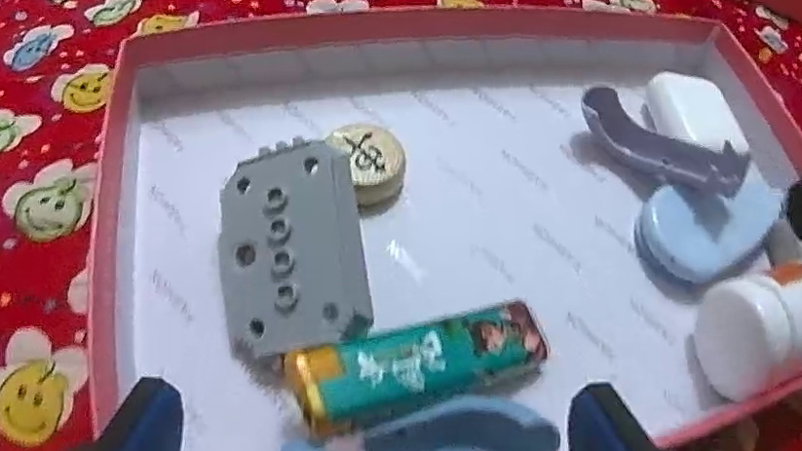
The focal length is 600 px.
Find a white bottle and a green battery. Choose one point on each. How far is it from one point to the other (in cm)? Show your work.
White bottle: at (768, 329), depth ≈ 15.3 cm
Green battery: at (422, 360), depth ≈ 15.9 cm
Difference in the image plane ≈ 10.9 cm
Depth difference = 15.9 − 15.3 = 0.6 cm
Straight-line distance = √(difference in the image plane² + depth difference²) = √(10.9² + 0.6²) = 10.9 cm
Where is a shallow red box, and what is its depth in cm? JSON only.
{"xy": [110, 188], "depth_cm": 17.6}
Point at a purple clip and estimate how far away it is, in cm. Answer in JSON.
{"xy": [666, 149], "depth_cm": 21.9}
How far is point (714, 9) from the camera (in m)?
0.329
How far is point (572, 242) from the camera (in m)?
0.209
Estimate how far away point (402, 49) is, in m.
0.237
